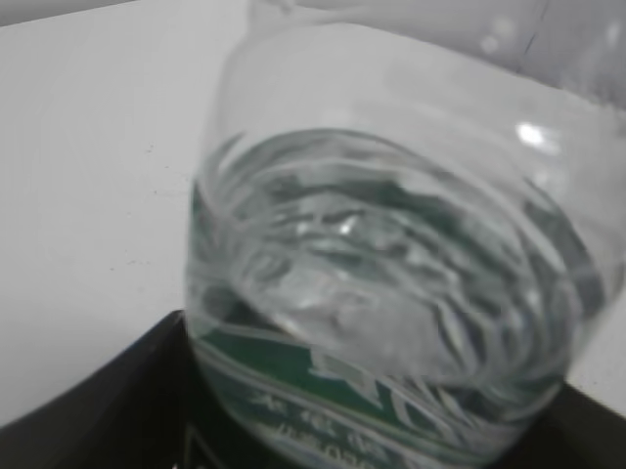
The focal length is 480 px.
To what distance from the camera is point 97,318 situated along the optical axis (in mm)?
145

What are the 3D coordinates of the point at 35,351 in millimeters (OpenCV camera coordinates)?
(-76, 35, 131)

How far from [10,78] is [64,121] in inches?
1.73

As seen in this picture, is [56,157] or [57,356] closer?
[57,356]

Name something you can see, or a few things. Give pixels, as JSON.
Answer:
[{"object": "bottle", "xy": [392, 265]}]

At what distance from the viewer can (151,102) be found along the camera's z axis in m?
0.257

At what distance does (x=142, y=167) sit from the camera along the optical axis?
0.211m

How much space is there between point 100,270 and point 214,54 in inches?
8.49

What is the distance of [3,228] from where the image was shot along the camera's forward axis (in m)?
0.162

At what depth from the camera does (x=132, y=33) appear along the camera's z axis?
1.044 feet

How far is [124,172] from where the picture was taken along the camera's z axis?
205 millimetres

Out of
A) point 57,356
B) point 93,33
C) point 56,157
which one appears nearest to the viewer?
point 57,356

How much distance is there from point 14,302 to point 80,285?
1.8 centimetres

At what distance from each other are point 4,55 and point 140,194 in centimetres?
13.0

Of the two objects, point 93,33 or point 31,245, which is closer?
point 31,245

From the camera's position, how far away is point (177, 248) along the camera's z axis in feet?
0.588

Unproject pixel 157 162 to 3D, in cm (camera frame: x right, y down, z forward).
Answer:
(-7.1, -2.6, 21.8)

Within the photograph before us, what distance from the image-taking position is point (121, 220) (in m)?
0.181
